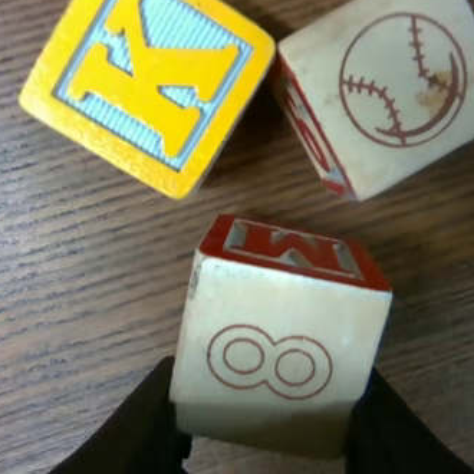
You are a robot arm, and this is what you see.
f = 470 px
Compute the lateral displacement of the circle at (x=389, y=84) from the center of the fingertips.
right 2.0 centimeters

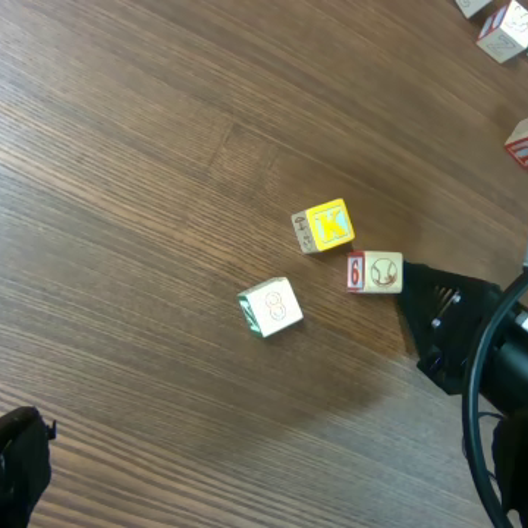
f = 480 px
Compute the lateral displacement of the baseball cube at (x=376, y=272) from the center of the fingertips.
right 6.7 centimeters

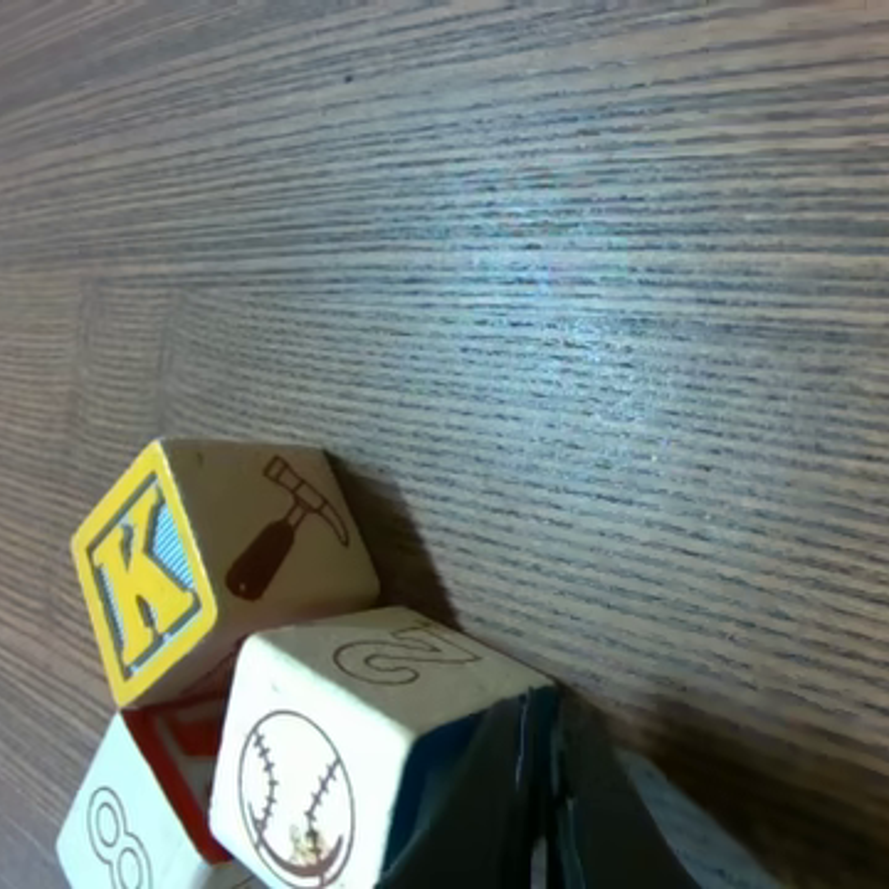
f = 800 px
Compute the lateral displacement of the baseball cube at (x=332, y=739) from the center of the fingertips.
left 2.3 centimeters

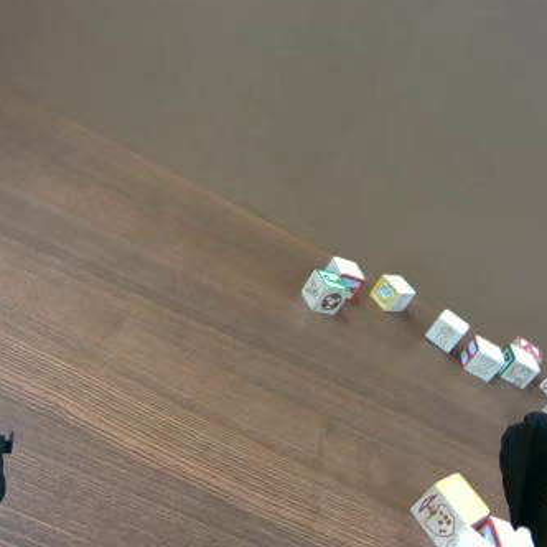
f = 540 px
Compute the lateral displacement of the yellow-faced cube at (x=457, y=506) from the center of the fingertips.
right 12.1 centimeters

